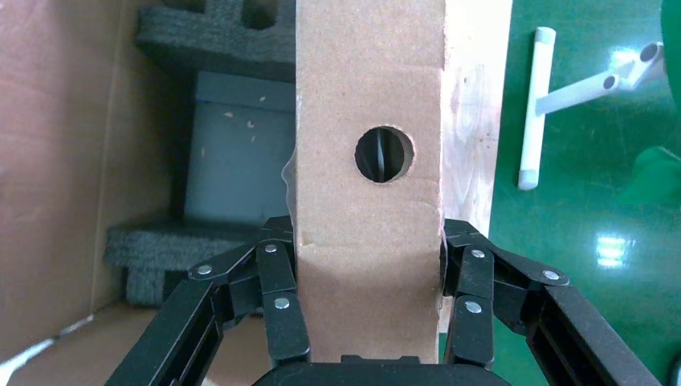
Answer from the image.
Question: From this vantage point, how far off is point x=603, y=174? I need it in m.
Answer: about 1.24m

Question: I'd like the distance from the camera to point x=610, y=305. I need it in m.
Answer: about 1.30m

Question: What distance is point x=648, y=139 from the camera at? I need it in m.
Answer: about 1.25m

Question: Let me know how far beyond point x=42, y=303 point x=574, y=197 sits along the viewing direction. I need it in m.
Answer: about 0.93m

